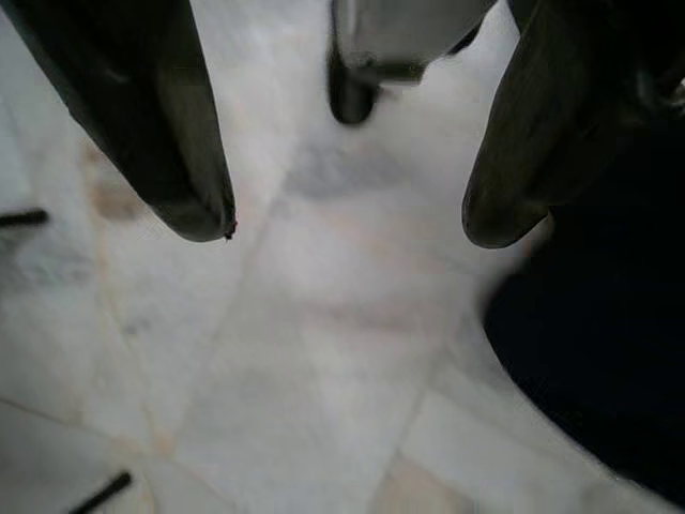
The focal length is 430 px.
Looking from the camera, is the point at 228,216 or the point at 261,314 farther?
the point at 261,314

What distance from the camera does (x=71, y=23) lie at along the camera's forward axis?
6.2 centimetres

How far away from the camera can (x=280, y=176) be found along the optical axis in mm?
590

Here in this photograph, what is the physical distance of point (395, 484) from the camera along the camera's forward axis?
653 millimetres

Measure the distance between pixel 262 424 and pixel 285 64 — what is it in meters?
0.51

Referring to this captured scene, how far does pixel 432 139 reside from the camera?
0.59 m

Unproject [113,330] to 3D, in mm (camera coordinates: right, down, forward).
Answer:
(-336, 96, 629)

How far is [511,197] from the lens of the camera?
0.262ft

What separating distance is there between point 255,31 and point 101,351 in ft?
1.67

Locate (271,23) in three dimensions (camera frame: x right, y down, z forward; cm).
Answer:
(-9.1, -31.9, 55.6)

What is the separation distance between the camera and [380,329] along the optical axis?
2.062ft

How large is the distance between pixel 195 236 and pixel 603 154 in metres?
0.08

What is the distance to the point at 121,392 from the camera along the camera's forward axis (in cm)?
64.3

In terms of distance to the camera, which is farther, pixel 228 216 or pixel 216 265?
pixel 216 265

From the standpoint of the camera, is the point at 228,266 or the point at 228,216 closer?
the point at 228,216

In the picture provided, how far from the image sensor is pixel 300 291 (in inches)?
24.47

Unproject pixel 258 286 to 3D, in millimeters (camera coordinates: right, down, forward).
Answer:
(-119, 30, 616)

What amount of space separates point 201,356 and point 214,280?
11.8 centimetres

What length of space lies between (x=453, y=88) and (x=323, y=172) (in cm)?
20.9

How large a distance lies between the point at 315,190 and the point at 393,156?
0.12 metres

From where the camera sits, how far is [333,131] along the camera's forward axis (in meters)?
0.58
